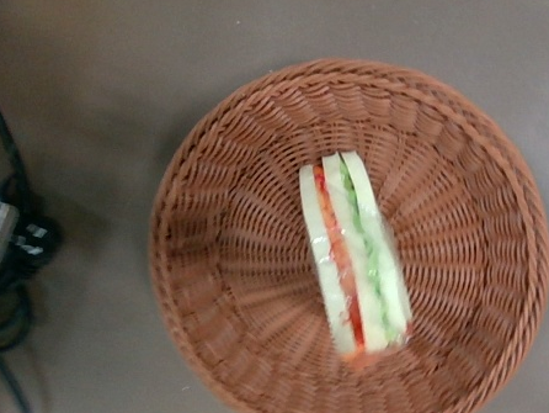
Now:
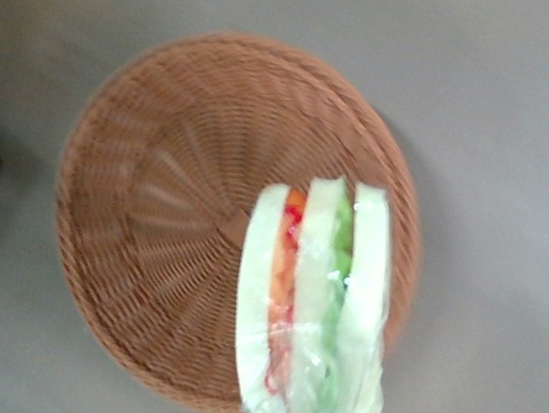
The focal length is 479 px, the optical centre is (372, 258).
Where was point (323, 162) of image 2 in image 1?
[424, 177]
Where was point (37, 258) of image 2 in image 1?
[120, 325]
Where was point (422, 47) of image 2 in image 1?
[507, 42]
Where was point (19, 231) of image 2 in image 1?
[95, 301]
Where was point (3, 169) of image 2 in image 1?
[67, 240]
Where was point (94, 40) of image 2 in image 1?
[148, 87]
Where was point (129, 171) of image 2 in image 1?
[216, 220]
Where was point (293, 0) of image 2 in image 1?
[364, 13]
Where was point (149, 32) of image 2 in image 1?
[209, 69]
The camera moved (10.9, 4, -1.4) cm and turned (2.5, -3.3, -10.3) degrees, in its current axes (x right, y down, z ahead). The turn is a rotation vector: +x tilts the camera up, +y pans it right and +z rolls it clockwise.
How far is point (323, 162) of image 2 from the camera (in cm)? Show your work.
Same point in image 1: (424, 177)
Lens distortion: small
With the camera's turn undone = (424, 177) rotated by (-2.5, 3.3, 10.3) degrees = (463, 211)
Disparity in x = 463 - 323 = 140 px
Pixels from centre = 463 - 372 = 91 px
Depth = (focal length · move right - pixels from centre · move ahead) / disparity = (479 · 10.9 - 91 · (-1.4)) / 140 = (5221.1 - (-127.4)) / 140 = 5348.5 / 140 = 38.2 cm
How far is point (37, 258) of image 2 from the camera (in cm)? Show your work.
Same point in image 1: (120, 325)
Lens distortion: small
With the camera's turn undone = (120, 325) rotated by (-2.5, 3.3, 10.3) degrees = (144, 301)
Disparity in x = 144 - 37 = 107 px
Pixels from centre = 144 - 372 = -228 px
Depth = (focal length · move right - pixels from centre · move ahead) / disparity = (479 · 10.9 - (-228) · (-1.4)) / 107 = (5221.1 - 319.2) / 107 = 4901.9 / 107 = 45.8 cm
